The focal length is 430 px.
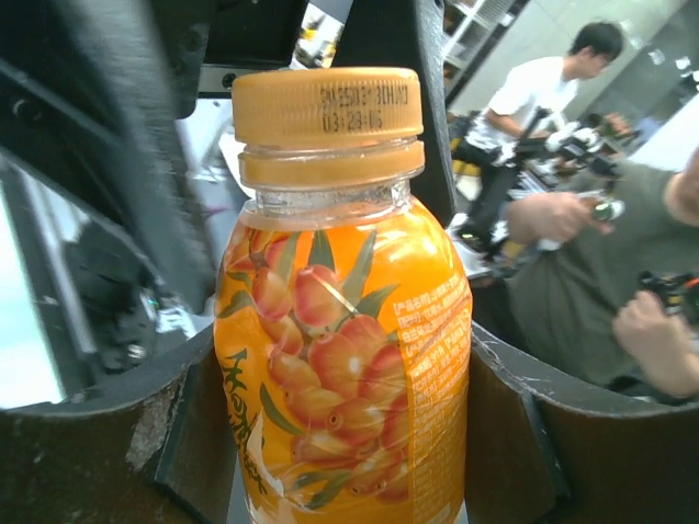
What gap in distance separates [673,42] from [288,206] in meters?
4.78

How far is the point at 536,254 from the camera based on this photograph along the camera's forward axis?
0.97 meters

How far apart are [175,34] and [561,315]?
0.91 metres

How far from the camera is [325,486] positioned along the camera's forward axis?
0.09m

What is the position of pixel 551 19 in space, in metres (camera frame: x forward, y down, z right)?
(3.677, -2.106, 1.750)

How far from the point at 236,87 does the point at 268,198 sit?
24 millimetres

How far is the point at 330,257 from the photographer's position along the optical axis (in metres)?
0.08

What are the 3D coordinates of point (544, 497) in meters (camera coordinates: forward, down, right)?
(0.068, 0.038, 0.032)

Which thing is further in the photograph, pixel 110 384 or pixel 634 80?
pixel 634 80

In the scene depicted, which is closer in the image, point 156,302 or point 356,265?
point 356,265

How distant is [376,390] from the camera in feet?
0.27

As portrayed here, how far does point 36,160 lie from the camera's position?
0.11 metres

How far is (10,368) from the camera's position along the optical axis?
0.43 meters

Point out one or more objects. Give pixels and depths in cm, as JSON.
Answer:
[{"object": "bottle", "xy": [347, 328], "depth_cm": 8.1}]

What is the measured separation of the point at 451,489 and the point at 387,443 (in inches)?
1.10

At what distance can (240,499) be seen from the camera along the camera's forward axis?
44.6cm

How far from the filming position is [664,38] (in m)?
3.60

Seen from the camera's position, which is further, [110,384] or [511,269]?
[511,269]
